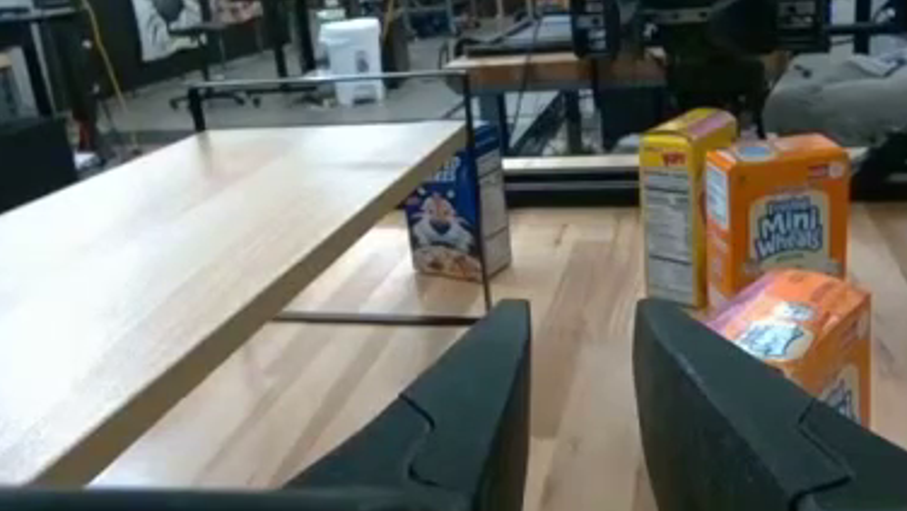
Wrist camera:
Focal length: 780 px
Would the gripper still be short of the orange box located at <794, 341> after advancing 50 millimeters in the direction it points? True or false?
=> true
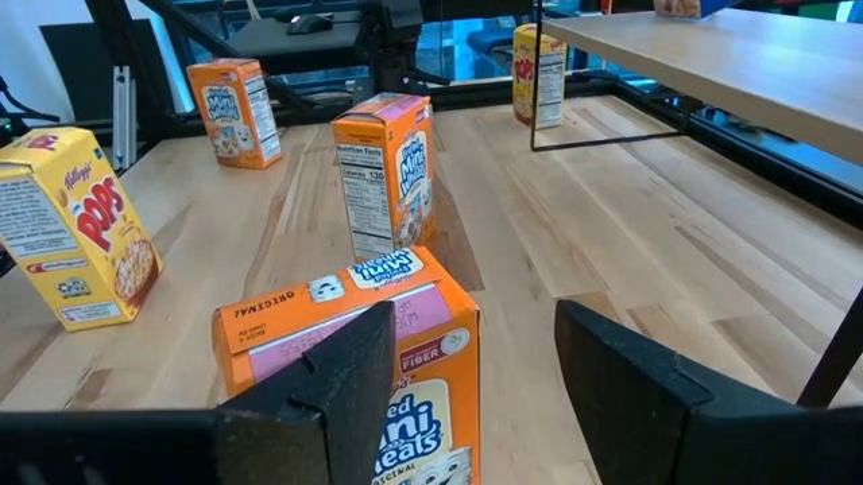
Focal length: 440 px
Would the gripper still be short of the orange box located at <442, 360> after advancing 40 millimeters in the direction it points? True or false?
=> false
